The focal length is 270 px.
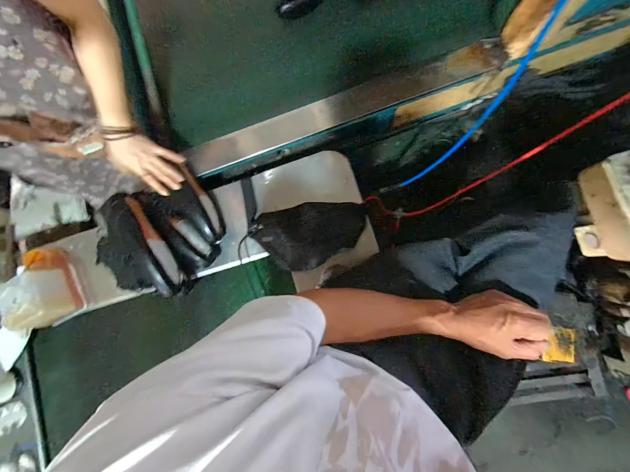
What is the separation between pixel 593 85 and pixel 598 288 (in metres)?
0.637

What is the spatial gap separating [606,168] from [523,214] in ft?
1.448

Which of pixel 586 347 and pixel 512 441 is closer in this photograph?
pixel 586 347

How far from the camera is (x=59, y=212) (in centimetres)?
96.1

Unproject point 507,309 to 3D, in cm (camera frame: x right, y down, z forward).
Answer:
(27.5, 10.6, 38.6)

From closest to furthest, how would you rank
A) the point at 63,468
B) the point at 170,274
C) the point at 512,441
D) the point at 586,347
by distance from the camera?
the point at 63,468 → the point at 170,274 → the point at 586,347 → the point at 512,441

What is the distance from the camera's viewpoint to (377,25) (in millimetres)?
783

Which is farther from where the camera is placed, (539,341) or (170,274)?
(170,274)

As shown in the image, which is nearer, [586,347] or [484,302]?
[484,302]

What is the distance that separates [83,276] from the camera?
74.6 cm

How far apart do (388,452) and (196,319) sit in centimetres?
49.7

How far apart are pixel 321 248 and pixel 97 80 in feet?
1.865

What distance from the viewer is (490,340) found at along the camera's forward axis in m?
0.387

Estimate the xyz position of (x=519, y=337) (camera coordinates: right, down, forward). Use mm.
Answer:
(288, 143, 380)

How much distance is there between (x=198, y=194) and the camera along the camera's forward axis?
0.634m

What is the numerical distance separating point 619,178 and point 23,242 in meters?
1.761

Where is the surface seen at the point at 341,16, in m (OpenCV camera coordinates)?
(0.075, -0.635, 0.776)

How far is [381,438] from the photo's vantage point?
0.316 metres

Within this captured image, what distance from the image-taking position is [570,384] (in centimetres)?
102.9

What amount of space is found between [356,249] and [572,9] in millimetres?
641

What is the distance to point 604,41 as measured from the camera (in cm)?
68.0

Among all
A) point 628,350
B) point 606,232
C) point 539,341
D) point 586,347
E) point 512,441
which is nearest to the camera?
point 539,341

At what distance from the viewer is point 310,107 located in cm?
98.8
